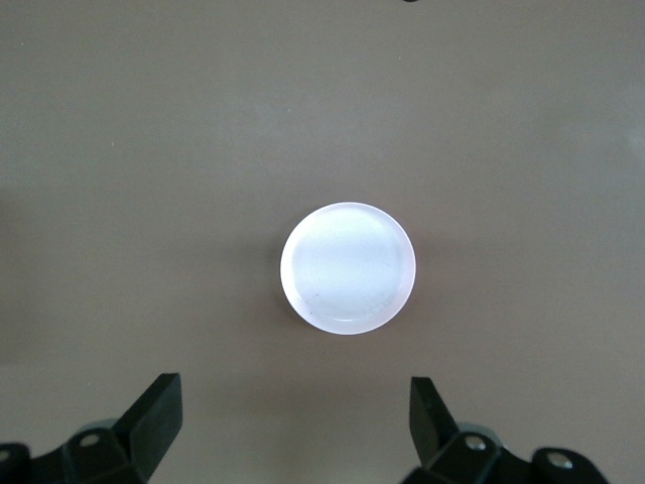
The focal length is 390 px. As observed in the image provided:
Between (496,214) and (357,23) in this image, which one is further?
(496,214)

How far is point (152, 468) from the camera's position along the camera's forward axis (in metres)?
0.124

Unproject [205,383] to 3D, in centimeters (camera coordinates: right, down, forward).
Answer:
(-17.7, 20.7, 57.4)

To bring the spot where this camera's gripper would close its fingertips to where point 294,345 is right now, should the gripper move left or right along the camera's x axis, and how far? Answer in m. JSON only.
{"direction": "left", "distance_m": 0.033}

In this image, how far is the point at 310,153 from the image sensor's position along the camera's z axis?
0.522 m

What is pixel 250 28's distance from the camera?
49.5 cm

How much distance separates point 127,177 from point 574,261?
0.634 meters

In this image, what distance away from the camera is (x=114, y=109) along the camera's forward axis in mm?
508

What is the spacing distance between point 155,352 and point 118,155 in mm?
281

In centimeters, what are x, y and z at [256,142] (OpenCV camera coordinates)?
(-9.1, -13.4, 51.8)

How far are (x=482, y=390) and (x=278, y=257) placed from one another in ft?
1.192

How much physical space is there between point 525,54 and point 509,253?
0.264 metres

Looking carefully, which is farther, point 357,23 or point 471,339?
point 471,339

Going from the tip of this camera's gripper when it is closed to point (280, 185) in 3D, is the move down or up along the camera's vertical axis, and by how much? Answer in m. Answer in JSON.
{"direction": "up", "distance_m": 0.139}

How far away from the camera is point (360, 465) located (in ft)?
1.963

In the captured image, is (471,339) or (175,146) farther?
(471,339)

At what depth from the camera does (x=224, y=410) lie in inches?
22.88

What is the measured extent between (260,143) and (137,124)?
16.4 cm

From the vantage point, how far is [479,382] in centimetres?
57.9

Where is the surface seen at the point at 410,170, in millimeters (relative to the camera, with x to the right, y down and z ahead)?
(116, -98, 527)

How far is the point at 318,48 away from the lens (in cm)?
50.0

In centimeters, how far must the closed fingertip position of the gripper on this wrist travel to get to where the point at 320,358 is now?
42.1

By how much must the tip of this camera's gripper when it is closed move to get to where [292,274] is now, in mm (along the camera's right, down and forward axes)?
(-34, -17, 378)

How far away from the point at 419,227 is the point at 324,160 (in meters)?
0.160

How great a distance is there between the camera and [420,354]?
57.1 cm
